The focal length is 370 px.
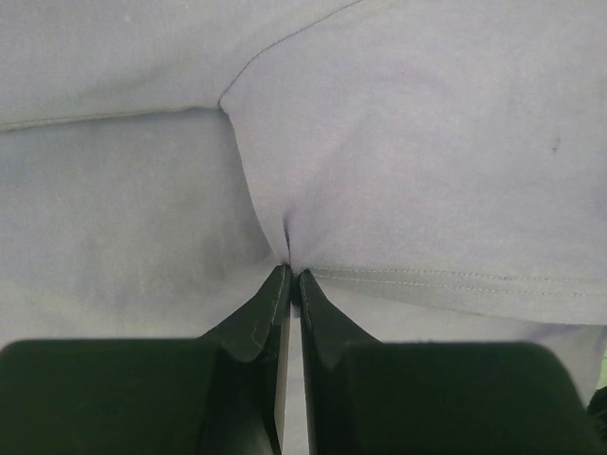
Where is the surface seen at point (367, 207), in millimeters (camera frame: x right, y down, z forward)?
(33, -11, 171)

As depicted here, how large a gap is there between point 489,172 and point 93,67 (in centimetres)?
17.9

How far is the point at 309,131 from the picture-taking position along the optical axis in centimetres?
15.7

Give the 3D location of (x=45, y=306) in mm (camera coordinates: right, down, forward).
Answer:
(-118, 36, 173)

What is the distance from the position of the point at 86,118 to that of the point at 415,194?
14.4cm

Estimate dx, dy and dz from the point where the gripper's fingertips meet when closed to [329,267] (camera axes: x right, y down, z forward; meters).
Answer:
(0.016, -0.002, 0.012)

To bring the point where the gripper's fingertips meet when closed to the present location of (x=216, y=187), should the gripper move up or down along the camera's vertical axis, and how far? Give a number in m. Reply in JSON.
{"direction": "up", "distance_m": 0.037}

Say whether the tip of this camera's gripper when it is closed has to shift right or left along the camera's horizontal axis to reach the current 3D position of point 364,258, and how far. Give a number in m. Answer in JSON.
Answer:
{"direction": "right", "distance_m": 0.033}

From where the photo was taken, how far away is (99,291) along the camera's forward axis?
0.573ft

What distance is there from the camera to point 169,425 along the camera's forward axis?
29mm

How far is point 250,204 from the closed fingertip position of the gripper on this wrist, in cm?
4.2

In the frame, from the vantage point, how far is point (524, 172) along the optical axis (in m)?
0.187

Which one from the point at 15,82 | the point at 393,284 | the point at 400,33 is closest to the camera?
the point at 15,82

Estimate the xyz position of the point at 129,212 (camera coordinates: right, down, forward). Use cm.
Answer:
(-7.3, -0.8, 16.3)

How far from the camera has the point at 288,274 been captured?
5.27 inches

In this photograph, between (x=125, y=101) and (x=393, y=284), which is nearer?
(x=125, y=101)

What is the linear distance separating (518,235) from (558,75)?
78mm

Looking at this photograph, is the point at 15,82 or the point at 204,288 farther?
the point at 204,288

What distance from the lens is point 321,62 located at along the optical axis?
0.151 m

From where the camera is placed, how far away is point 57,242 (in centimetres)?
16.2

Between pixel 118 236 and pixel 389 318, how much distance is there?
0.148 meters

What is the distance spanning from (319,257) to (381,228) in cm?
3.5

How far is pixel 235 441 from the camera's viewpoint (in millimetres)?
44

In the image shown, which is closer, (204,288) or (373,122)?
(373,122)

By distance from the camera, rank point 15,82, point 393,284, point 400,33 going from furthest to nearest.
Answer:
1. point 393,284
2. point 400,33
3. point 15,82

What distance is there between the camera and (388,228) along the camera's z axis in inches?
6.86

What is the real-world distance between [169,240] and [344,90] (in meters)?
0.102
